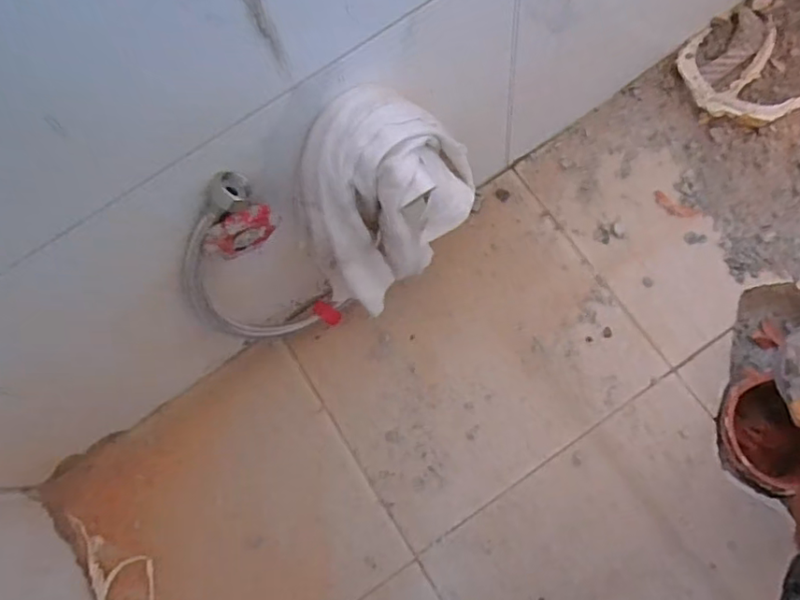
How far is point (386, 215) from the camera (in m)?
0.388
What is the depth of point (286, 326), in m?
0.463
